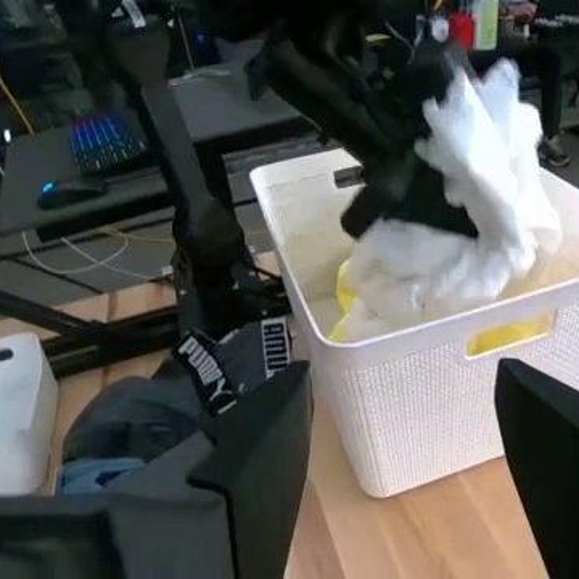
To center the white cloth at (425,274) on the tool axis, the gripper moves 3.8 cm to the right and 7.7 cm down.
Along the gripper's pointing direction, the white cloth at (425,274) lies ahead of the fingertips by 29.0 cm.
